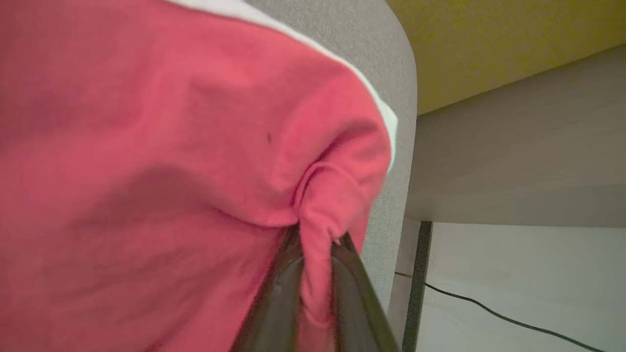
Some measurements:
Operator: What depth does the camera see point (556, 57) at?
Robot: 31 centimetres
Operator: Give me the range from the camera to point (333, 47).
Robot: 20 centimetres
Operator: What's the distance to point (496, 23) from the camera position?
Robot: 29 centimetres
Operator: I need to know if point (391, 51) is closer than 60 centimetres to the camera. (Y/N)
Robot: Y
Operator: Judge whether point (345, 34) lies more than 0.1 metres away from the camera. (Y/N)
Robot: Y
